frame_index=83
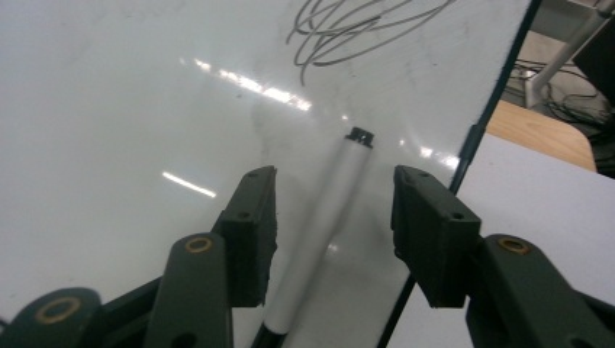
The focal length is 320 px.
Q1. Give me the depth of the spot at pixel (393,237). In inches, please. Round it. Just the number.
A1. 4

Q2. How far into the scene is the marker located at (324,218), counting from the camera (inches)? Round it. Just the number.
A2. 4

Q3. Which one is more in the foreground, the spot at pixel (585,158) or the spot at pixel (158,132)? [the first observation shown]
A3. spot at pixel (158,132)

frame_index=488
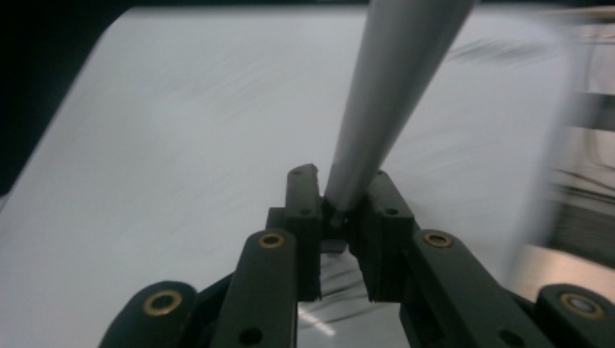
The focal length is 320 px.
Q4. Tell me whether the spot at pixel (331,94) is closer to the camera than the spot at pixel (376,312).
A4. Nope.

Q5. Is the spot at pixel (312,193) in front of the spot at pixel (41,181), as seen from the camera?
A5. Yep.

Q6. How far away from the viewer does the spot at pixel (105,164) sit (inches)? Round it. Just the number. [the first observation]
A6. 5

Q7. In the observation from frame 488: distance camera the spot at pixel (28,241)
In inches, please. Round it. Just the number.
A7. 10

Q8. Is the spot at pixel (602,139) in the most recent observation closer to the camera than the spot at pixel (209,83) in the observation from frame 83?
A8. Nope.

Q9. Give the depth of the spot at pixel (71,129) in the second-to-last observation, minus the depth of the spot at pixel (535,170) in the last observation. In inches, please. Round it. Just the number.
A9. 1

